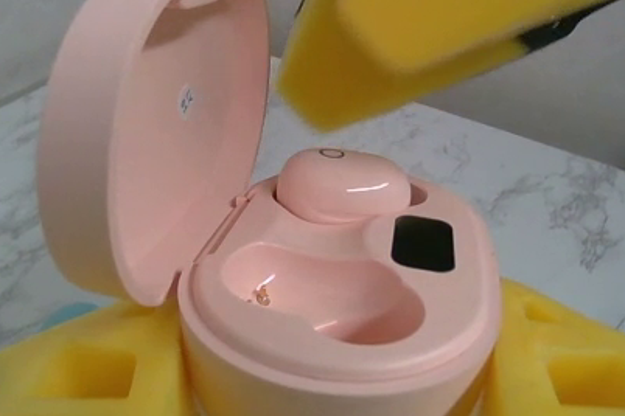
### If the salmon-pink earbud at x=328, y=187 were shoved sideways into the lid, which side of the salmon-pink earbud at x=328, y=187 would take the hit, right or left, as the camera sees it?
left

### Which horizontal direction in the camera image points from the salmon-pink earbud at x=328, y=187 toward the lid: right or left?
left

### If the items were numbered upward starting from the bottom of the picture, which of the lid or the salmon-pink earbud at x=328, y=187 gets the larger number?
the lid

